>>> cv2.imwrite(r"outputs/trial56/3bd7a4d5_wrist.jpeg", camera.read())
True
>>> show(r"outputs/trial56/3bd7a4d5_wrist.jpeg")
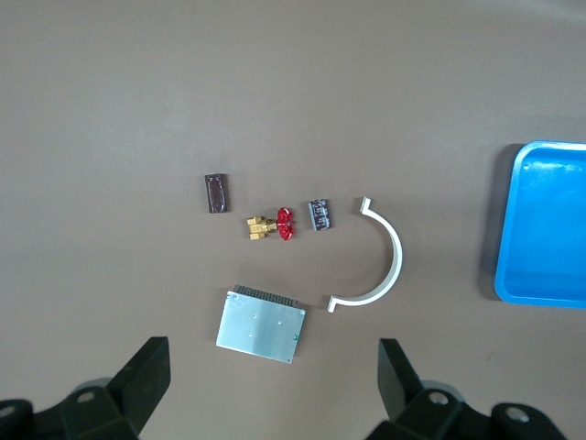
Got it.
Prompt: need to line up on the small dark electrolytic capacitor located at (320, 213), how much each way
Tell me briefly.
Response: 48 millimeters right and 44 millimeters up in the gripper's frame.

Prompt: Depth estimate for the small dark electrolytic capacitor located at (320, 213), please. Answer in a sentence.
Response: I'd estimate 561 millimeters.

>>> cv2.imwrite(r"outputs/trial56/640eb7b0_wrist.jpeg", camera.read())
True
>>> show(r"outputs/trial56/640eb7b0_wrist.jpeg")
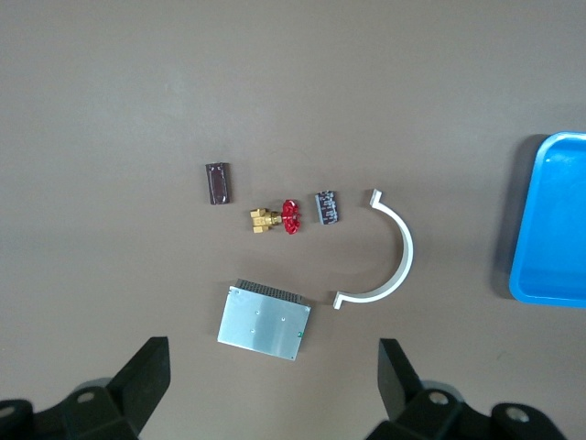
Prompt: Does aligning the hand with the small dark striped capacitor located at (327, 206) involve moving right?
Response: yes

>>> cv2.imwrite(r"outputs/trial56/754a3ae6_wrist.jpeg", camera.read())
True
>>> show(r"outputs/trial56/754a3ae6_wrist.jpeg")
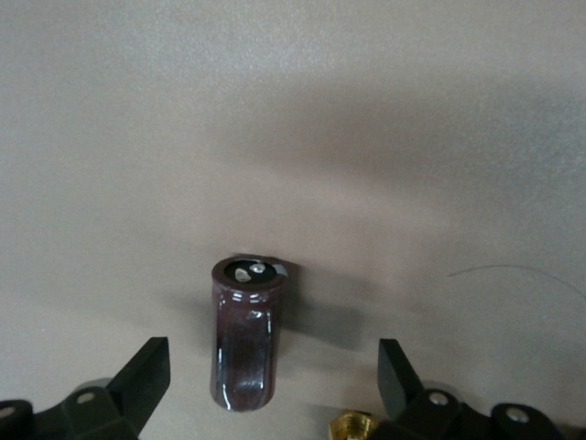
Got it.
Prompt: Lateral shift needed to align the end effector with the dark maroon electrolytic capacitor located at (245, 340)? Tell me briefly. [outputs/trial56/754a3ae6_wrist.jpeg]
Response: Something like 9 millimeters left.

